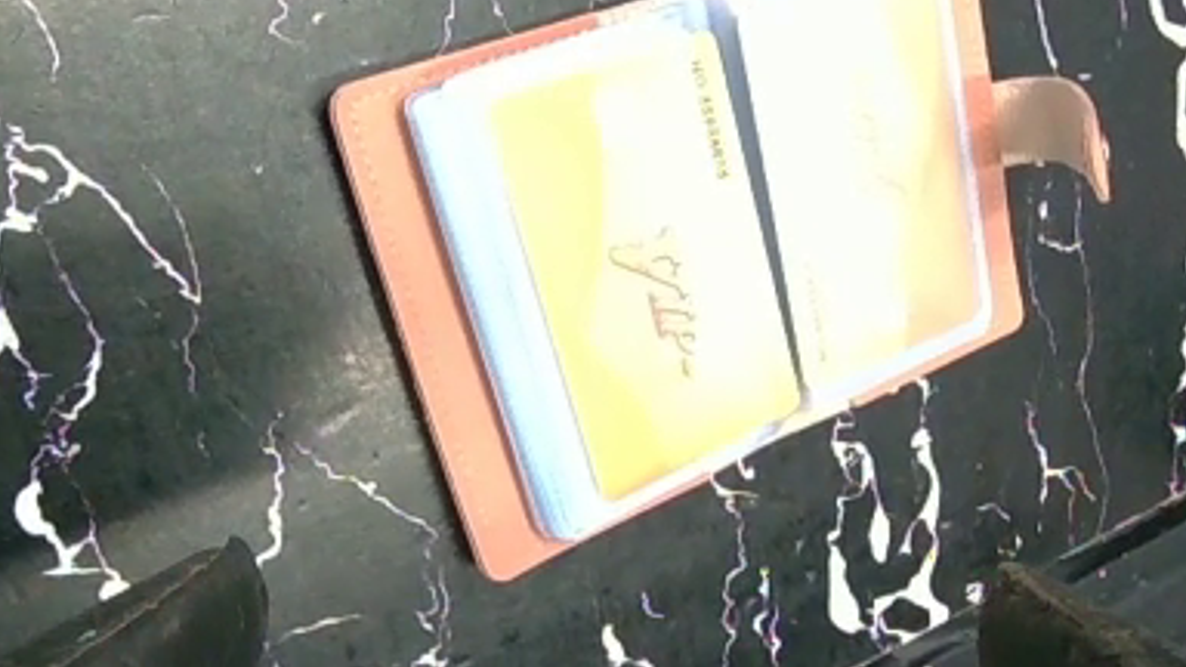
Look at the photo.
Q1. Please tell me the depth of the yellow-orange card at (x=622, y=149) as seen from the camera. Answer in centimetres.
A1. 24.1 centimetres.

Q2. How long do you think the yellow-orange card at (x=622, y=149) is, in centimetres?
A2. 8.8 centimetres.

